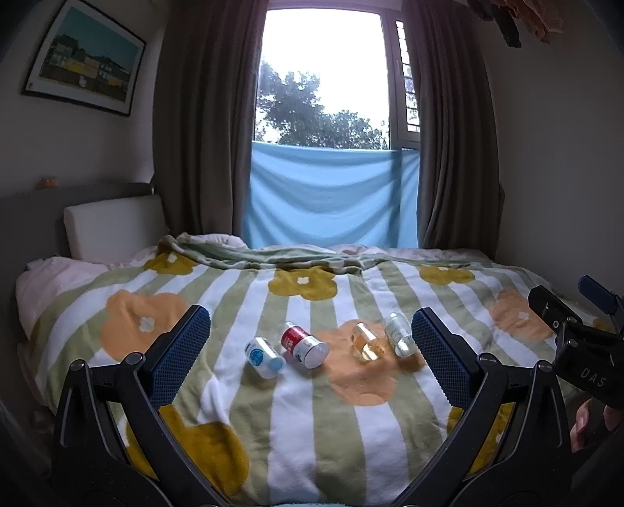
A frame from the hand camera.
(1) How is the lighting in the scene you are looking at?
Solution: Bright daylight comes through the window and washes out the sky, while the rest of the room is fairly dim.
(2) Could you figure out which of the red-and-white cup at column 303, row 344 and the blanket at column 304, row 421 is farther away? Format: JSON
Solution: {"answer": "red-and-white cup"}
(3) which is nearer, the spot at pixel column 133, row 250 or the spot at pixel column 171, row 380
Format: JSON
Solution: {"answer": "spot at pixel column 171, row 380"}
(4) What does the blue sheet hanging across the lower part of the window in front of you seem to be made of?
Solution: Thin fabric
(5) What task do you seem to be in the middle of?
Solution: Picking up small containers from a bed
